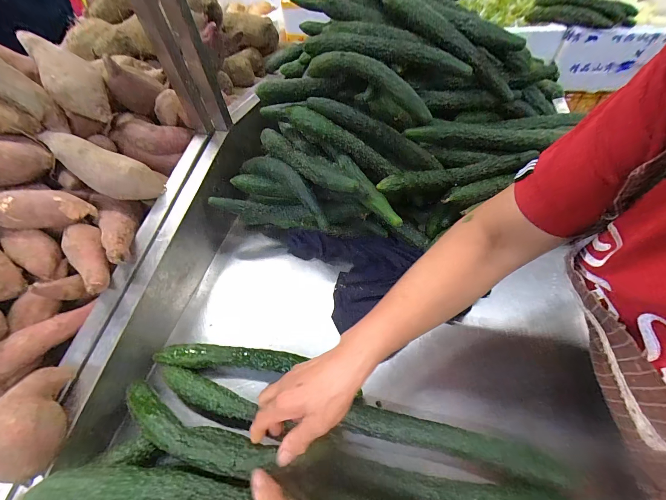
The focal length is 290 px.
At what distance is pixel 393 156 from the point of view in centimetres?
50.3

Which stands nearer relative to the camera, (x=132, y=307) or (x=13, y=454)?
(x=13, y=454)

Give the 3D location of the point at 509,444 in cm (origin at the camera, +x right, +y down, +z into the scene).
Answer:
(20.8, 22.8, 34.3)

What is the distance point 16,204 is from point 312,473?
1.721 feet

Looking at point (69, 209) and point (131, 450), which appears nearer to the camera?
point (131, 450)

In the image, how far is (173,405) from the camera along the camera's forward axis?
41.7 centimetres

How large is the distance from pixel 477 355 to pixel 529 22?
47.23 inches

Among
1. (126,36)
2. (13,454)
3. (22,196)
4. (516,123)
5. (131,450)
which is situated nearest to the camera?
(13,454)

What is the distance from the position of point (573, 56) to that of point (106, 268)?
4.626 ft

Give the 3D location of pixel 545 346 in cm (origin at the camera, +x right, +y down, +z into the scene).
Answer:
(31.3, 14.2, 43.0)

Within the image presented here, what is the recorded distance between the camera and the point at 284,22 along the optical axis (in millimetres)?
1131

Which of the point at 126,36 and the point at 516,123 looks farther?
the point at 126,36

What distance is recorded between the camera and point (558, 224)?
0.247 meters

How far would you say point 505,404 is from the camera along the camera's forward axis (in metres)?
0.388

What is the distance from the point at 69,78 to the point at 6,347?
38.8cm

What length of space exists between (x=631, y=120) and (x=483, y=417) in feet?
1.166

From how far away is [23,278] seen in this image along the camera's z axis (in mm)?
396

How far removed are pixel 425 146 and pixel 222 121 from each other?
14.93 inches

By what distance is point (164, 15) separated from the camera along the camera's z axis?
1.343 ft

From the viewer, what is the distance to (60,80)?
442 millimetres

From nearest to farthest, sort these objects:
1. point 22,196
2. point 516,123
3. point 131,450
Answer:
point 131,450 → point 22,196 → point 516,123

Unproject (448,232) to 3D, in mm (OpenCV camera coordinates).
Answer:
(127, -19, 321)

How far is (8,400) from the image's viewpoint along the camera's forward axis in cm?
30.4
